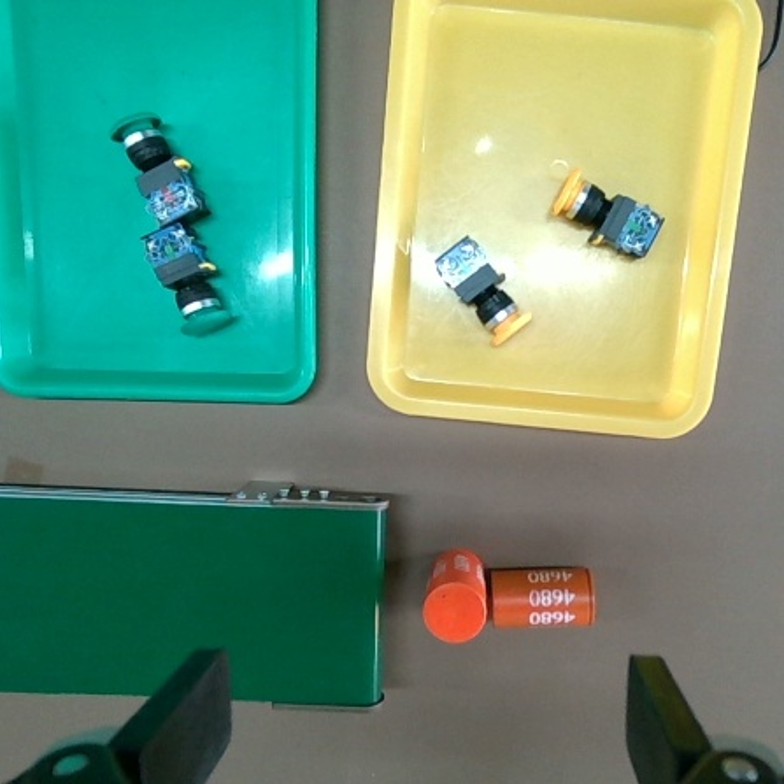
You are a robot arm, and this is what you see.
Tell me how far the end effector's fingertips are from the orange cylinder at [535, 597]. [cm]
36.8
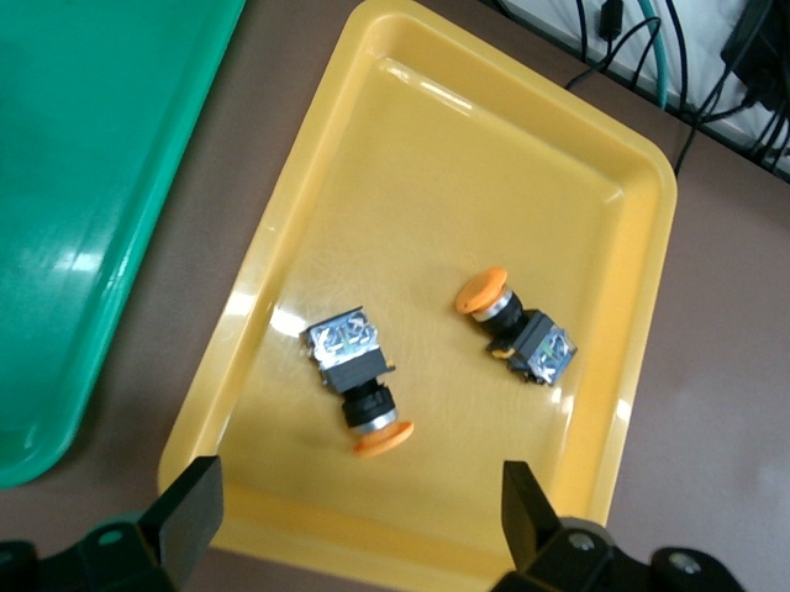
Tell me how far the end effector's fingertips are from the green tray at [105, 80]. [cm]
25.5
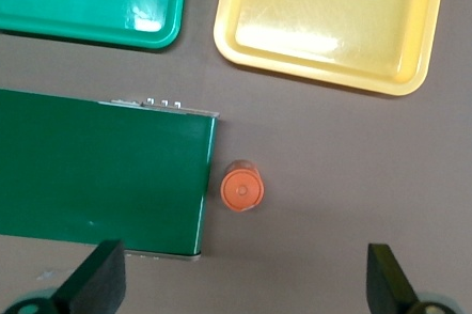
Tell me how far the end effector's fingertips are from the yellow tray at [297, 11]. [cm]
40.0
